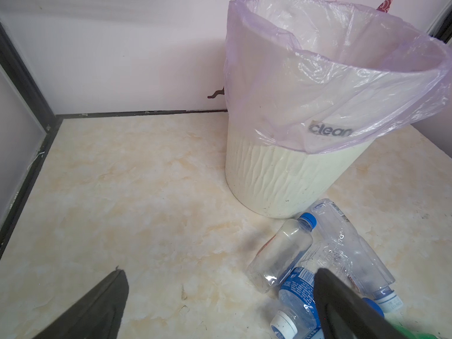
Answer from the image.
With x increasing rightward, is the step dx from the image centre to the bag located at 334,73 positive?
yes
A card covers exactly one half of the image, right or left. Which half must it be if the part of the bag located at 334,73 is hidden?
right
